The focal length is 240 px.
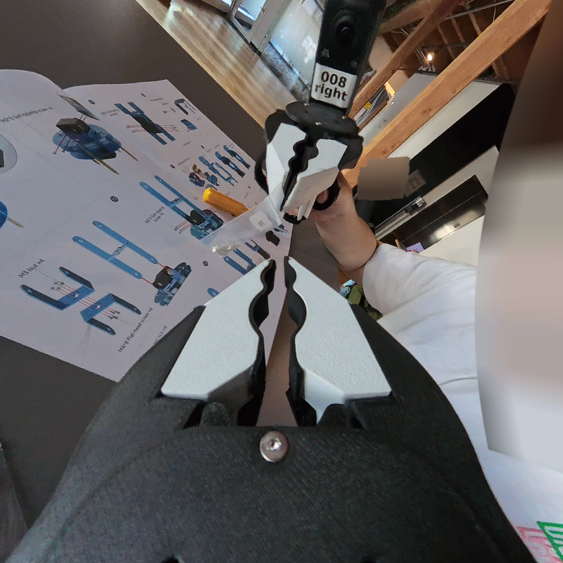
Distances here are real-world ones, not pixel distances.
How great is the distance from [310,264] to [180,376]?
12.70 inches

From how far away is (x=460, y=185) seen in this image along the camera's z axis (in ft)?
14.93

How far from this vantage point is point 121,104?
0.27 meters

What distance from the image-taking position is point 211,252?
23.1 centimetres

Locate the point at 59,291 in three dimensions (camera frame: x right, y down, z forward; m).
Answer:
(-0.135, 0.006, 0.143)

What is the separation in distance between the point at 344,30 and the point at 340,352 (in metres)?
0.25

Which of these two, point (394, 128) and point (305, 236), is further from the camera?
point (394, 128)

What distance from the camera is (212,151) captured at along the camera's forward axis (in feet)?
1.18

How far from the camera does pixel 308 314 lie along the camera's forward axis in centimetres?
9.0

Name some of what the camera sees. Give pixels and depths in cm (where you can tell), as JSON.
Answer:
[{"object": "instruction sheet", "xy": [45, 188], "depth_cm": 16.2}, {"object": "small clear bag", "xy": [243, 231]}]

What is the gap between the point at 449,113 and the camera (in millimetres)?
4144

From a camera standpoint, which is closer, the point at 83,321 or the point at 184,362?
the point at 184,362

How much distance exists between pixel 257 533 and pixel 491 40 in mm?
2805

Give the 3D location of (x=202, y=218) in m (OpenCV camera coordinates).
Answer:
(-0.082, -0.066, 0.244)

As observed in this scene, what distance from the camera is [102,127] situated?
0.706 feet

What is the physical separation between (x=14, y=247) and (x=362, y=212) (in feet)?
8.89

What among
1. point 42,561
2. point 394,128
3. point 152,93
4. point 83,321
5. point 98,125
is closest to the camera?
point 42,561

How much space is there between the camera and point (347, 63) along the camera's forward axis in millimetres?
206
